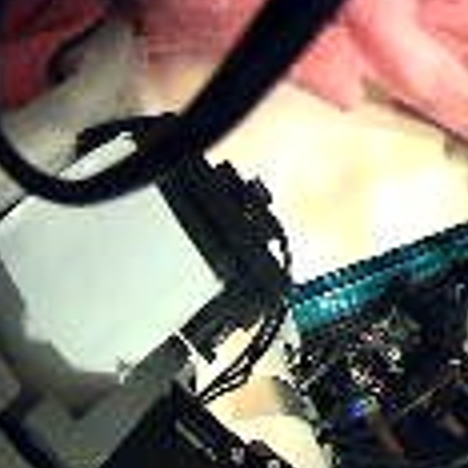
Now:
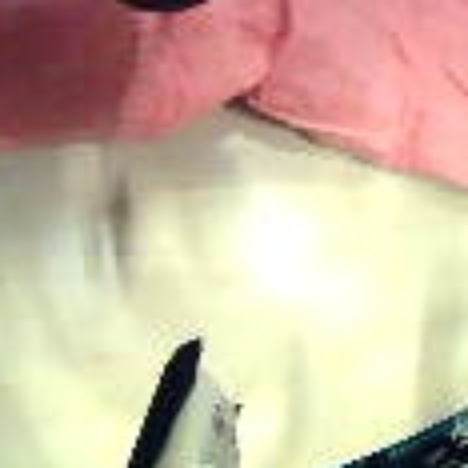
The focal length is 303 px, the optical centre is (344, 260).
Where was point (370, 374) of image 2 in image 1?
[365, 142]
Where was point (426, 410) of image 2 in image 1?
[439, 203]
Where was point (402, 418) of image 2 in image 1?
[413, 207]
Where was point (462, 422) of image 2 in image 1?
out of view
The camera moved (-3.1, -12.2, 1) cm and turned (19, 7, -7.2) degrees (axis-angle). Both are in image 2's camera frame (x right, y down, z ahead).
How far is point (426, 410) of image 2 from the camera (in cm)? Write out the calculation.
Match in image 1: (439, 203)
Lens distortion: too large to triangulate
Depth by eye ≈ 33.9 cm
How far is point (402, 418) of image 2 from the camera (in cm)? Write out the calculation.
Match in image 1: (413, 207)
Lens distortion: too large to triangulate
Depth by eye ≈ 32.1 cm
